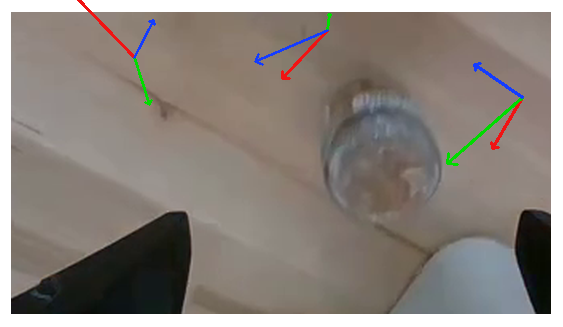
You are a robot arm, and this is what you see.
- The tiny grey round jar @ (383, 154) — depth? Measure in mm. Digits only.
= 166
